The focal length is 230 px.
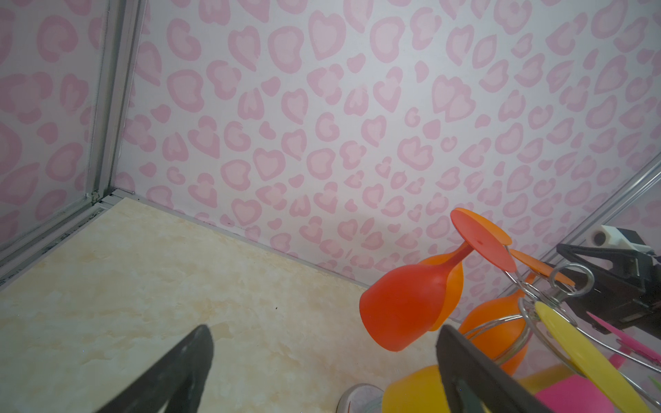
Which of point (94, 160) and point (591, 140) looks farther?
point (591, 140)

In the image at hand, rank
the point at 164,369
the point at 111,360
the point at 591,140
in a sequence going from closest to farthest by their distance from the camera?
the point at 164,369 → the point at 111,360 → the point at 591,140

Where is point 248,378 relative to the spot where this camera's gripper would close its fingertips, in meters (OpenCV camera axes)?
(-0.109, 0.188, 0.250)

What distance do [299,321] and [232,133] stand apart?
391 mm

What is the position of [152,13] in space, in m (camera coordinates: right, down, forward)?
(-0.287, -0.307, 0.392)

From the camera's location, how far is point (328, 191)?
22.67 inches

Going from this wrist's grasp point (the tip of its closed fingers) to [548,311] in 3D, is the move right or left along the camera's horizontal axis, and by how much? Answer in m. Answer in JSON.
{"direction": "right", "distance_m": 0.173}

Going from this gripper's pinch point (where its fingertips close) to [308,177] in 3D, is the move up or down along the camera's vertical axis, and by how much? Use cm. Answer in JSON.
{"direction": "up", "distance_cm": 11.6}

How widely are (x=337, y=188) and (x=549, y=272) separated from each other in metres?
0.401

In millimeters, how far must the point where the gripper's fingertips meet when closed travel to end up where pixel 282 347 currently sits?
369

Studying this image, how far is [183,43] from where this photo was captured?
415 mm

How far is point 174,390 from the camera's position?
0.072 metres

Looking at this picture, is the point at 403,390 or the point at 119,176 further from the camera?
the point at 119,176

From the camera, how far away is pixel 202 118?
473mm

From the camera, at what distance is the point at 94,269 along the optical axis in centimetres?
35.0

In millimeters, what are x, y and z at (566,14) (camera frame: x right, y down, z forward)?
(496, -364, 468)

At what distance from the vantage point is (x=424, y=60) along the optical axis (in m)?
0.475

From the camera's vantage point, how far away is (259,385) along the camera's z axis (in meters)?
0.344

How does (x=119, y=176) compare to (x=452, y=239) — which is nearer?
(x=119, y=176)

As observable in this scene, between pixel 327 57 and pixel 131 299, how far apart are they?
51.1cm

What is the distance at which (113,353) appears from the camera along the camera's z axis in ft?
0.948

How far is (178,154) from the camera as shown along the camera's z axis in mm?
498

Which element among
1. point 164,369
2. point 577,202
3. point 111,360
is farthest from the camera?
point 577,202

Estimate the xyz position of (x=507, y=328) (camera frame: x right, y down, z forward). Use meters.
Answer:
(0.208, 0.127, 0.258)

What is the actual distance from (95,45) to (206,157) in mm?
226

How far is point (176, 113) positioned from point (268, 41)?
0.225 m

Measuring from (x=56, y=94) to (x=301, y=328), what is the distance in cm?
53.2
